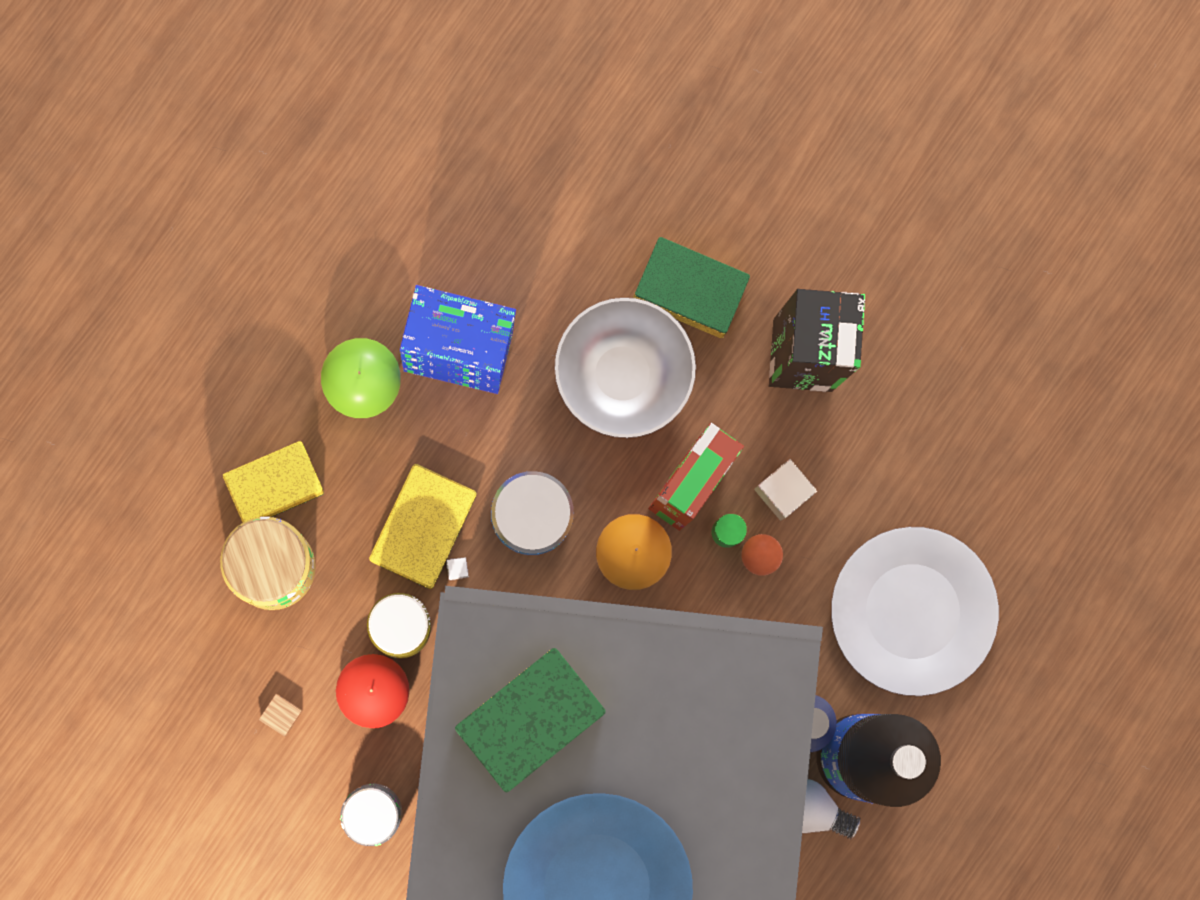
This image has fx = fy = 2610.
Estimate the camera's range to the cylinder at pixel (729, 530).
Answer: 2.69 metres
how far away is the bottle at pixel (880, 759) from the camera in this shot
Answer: 2.44 metres
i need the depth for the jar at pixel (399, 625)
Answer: 2.59 metres
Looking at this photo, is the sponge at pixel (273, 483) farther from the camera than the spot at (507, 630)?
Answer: yes
